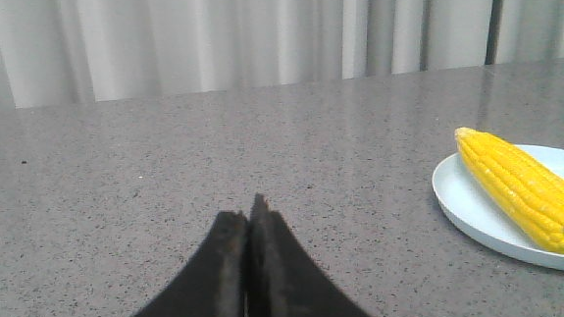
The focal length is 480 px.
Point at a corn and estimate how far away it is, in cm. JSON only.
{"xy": [521, 184], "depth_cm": 39.3}
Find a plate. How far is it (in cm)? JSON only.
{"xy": [469, 207], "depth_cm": 43.3}
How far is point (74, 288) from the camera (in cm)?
37.9
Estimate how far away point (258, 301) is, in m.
0.097
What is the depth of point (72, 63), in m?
0.780
